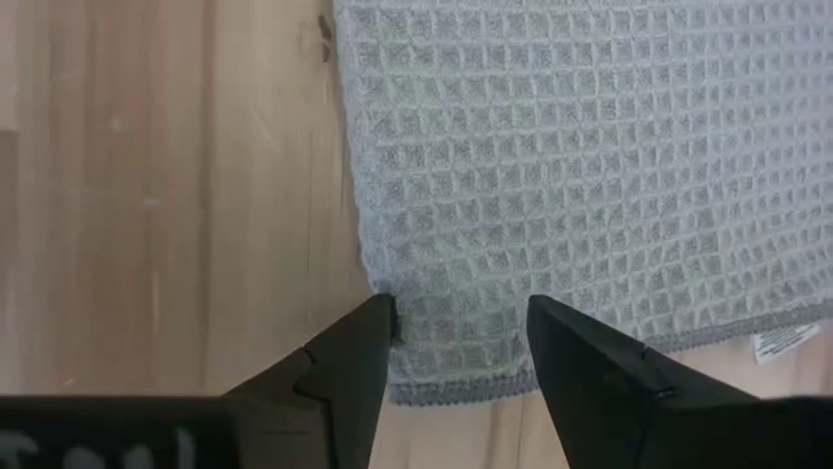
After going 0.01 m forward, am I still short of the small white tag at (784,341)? Yes
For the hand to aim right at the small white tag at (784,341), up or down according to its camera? Down
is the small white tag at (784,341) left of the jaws No
